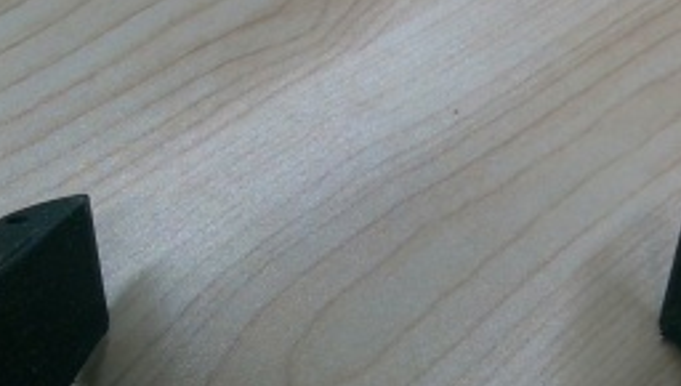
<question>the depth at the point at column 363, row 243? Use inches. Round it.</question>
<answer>4 in</answer>
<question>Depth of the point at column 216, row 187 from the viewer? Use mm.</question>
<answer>106 mm</answer>
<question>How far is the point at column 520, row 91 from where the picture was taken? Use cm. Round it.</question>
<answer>12 cm</answer>
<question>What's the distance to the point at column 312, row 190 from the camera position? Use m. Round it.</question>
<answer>0.11 m</answer>
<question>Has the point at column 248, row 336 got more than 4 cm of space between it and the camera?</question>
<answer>yep</answer>
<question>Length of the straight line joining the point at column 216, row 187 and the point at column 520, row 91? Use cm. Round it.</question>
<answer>6 cm</answer>
